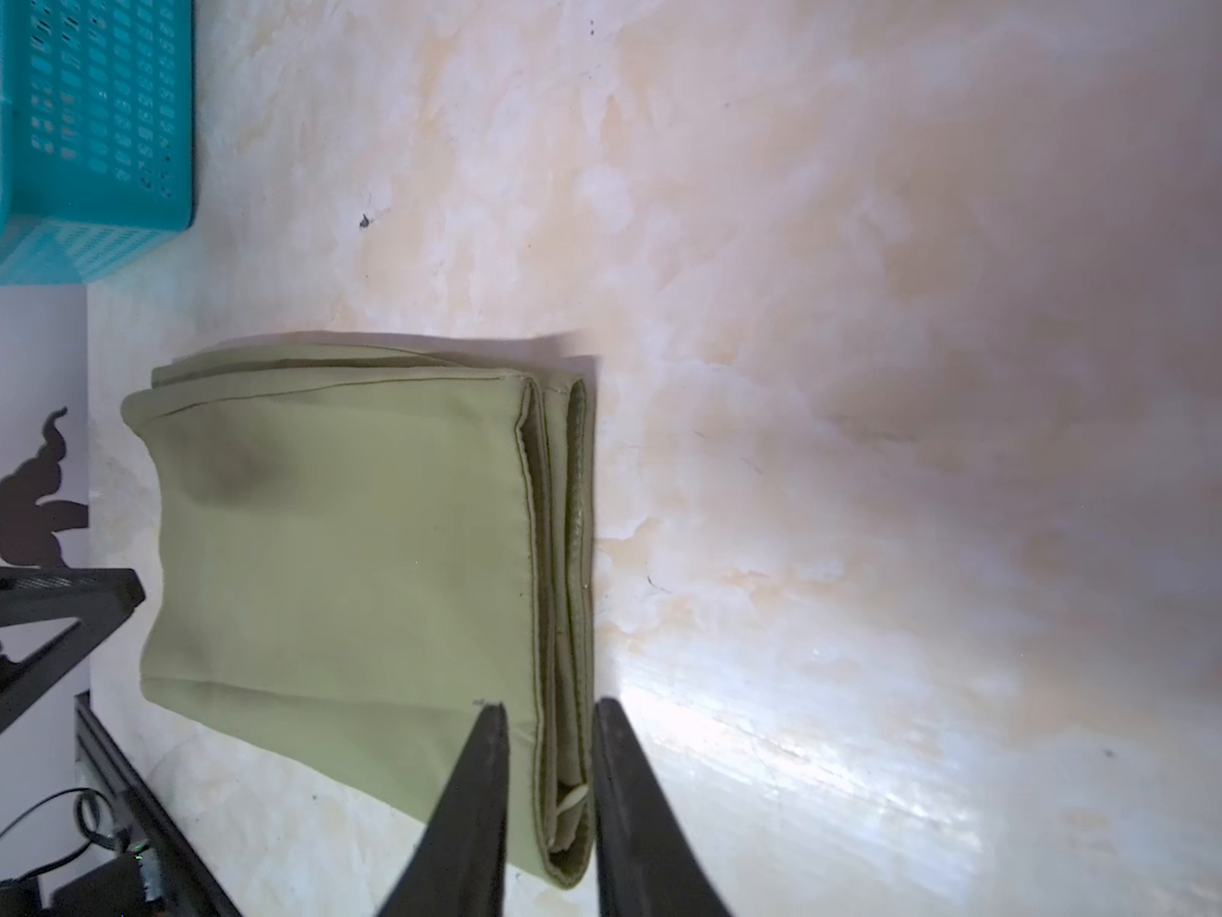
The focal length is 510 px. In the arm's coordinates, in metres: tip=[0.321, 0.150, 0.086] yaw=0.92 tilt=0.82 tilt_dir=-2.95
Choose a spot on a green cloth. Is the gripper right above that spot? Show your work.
Green cloth: at (377, 526)
Going straight down, the gripper lands at: (698, 624)
Error right in the picture: about -0.136 m
Error up in the picture: about 0.020 m
Picture right, in the arm's axes = (cos(yaw), sin(yaw)) = (cos(0.92), sin(0.92)) = (0.606, 0.796)
Picture up, in the arm's axes = (-sin(yaw), cos(yaw)) = (-0.796, 0.606)
Move = error right * picture right + error up * picture up = -0.136 * (0.606, 0.796) + 0.020 * (-0.796, 0.606) = (-0.098, -0.096) m
New position = tip + move = (0.321, 0.150) + (-0.098, -0.096) = (0.223, 0.054) m
Distance to move = sqrt((-0.098)^2 + (-0.096)^2) = 0.137 m
Lined up (within 0.02 m)? 0.137 >= 0.02, so no
